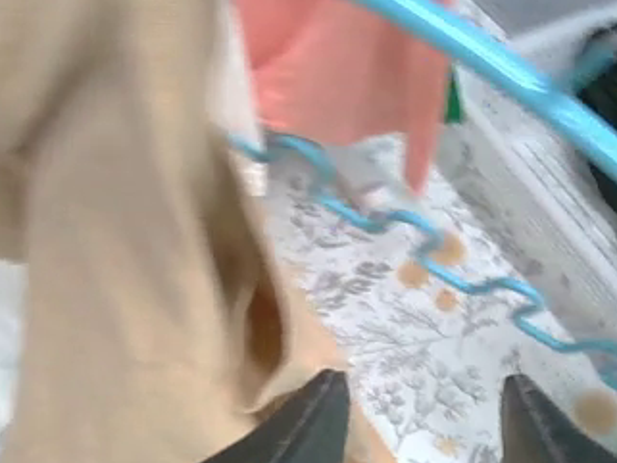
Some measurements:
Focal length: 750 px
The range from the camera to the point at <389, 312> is 654 mm.
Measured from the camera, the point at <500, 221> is 707 mm away.
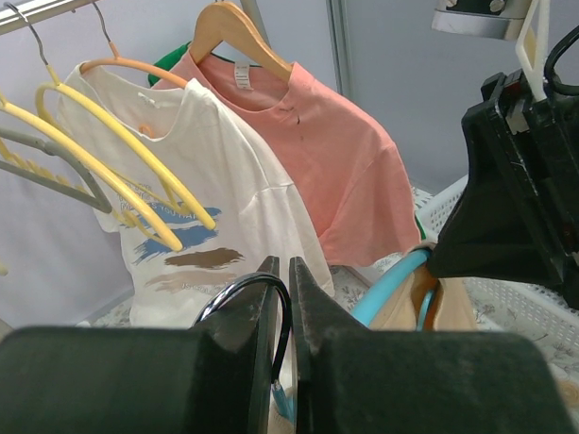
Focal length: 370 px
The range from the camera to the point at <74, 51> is 574 mm.
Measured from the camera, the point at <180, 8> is 639 mm away.
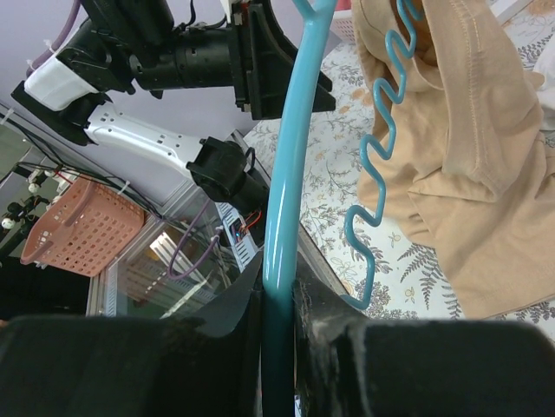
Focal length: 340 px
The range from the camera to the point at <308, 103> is 121 mm.
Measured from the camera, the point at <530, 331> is 34 mm away.
